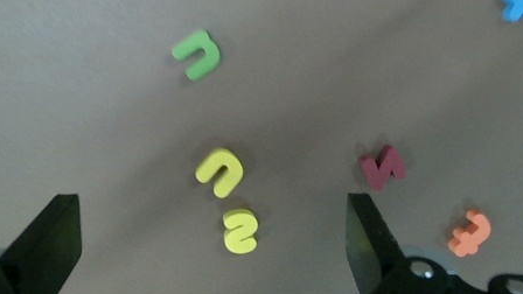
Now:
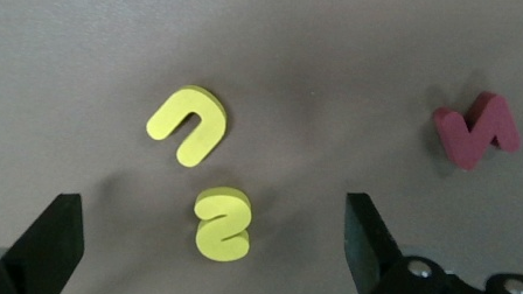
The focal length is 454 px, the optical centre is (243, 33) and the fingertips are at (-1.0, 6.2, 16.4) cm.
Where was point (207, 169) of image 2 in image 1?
[230, 199]
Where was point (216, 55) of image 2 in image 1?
[235, 129]
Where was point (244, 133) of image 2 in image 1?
[252, 176]
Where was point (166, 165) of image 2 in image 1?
[205, 197]
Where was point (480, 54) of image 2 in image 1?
[384, 123]
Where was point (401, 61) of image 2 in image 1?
[340, 129]
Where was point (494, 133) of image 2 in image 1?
[391, 168]
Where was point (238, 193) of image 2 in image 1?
[249, 212]
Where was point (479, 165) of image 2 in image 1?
[384, 187]
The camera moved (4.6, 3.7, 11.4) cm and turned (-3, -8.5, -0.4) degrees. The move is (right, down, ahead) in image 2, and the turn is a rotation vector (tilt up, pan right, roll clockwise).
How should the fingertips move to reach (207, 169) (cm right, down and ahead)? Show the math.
Same point in image 1: (230, 199)
Lens distortion: small
Corrected for the turn = (230, 199) rotated by (3, 8.5, 0.4) degrees = (296, 174)
Parallax in x = 296 - 207 = 89 px
Pixels from centre = 296 - 243 = 53 px
Depth = (focal length * move right - pixels from centre * move ahead) / parallax = (454 * 4.6 - 53 * 11.4) / 89 = (2088.4 - 604.2) / 89 = 1484.2 / 89 = 16.7 cm
Right of the camera = (x - centre x) * depth / focal length = (207 - 243) * 16.7 / 454 = -1.3 cm
Down from the camera = (y - centre y) * depth / focal length = (169 - 33) * 16.7 / 454 = 5.0 cm
From the fingertips = (right, down, depth) - fingertips = (-1.3, 5.0, 16.7) - (-1.0, 6.2, 16.4) = (-0.3, -1.2, 0.3) cm
Is that point where the fingertips would close? maybe
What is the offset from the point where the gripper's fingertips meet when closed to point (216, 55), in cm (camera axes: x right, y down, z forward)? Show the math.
Same point in image 1: (235, 129)
Lens distortion: small
Corrected for the turn = (235, 129) rotated by (3, 8.5, 0.4) degrees = (302, 105)
Parallax in x = 302 - 216 = 86 px
Pixels from centre = 302 - 243 = 59 px
Depth = (focal length * move right - pixels from centre * move ahead) / parallax = (454 * 4.6 - 59 * 11.4) / 86 = (2088.4 - 672.6) / 86 = 1415.8 / 86 = 16.5 cm
Right of the camera = (x - centre x) * depth / focal length = (216 - 243) * 16.5 / 454 = -1.0 cm
Down from the camera = (y - centre y) * depth / focal length = (55 - 33) * 16.5 / 454 = 0.8 cm
From the fingertips = (right, down, depth) - fingertips = (-1.0, 0.8, 16.5) - (-1.0, 6.2, 16.4) = (0.0, -5.4, 0.1) cm
Is that point where the fingertips would close? no
